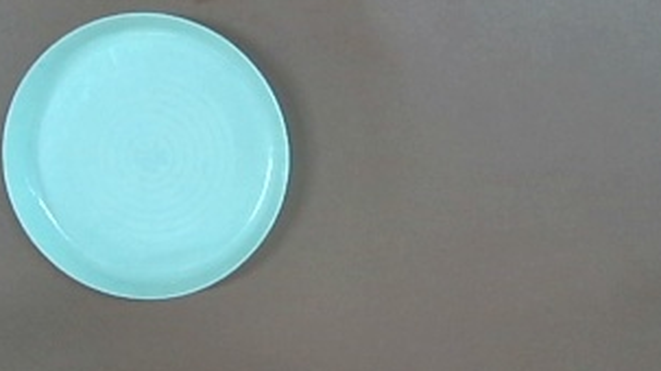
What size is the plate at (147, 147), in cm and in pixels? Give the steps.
Real size ≈ 18.7 cm
Edges: (3, 156), (289, 156)
Size in pixels = 289 − 3 = 286 px
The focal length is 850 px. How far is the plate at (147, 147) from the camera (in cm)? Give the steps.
Depth = focal length × real size ÷ size in pixels = 850 × 18.7 ÷ 286 = 55.6 cm
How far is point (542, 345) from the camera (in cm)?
57.3
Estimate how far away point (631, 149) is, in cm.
55.6
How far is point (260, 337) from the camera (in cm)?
57.3
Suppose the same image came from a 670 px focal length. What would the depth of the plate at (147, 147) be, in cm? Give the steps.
Depth = focal length × real size ÷ size in pixels = 670 × 18.7 ÷ 286 = 43.8 cm
